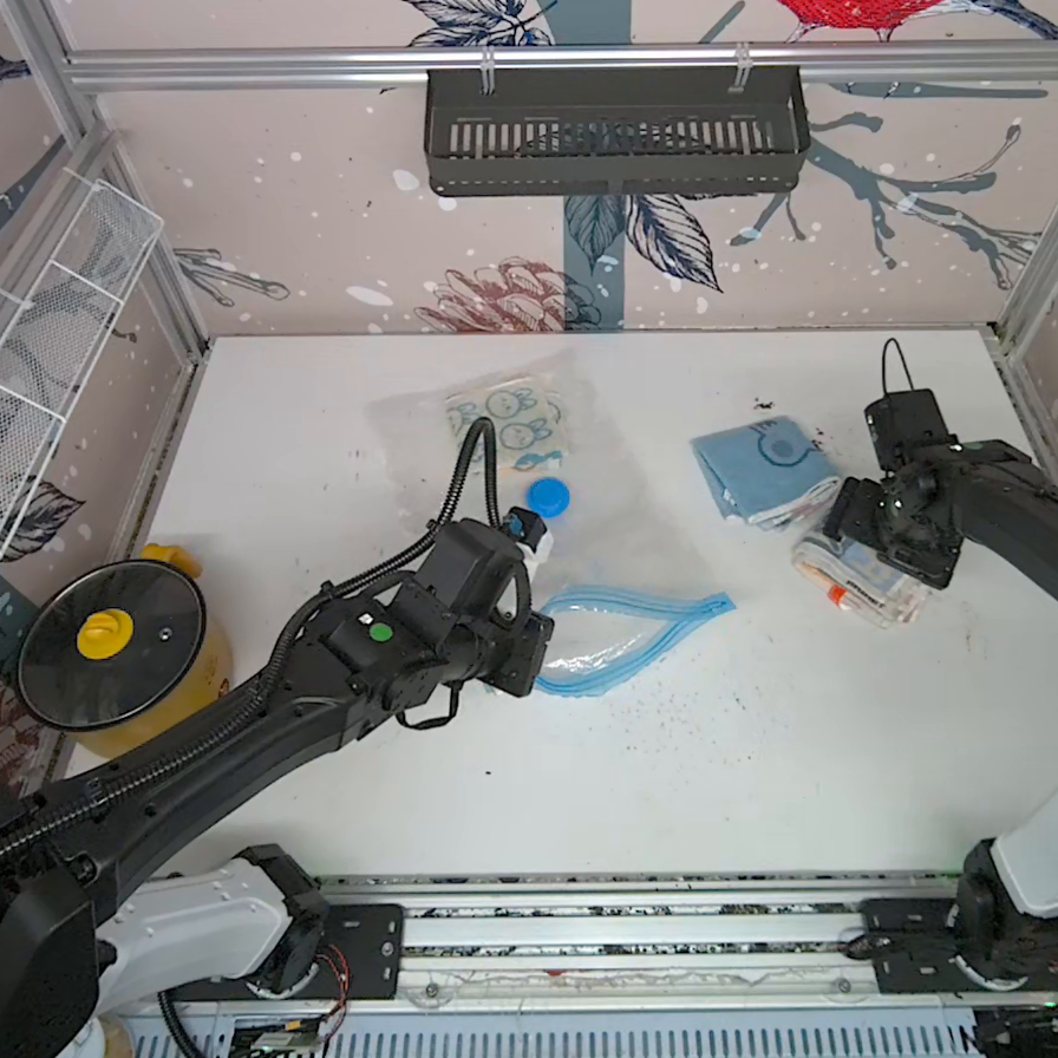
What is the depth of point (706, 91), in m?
0.950
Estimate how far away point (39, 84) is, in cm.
92.9
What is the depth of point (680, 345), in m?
1.234
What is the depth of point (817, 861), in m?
0.809
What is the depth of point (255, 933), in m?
0.611
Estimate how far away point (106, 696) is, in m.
0.830
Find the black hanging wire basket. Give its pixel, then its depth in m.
(489, 131), 0.954 m
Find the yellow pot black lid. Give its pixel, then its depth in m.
(111, 639), 0.791 m
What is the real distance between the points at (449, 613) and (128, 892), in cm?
24.4
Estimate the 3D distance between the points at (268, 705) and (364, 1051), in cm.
40.3
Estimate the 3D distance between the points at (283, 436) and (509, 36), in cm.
57.2
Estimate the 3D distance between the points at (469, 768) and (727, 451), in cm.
48.7
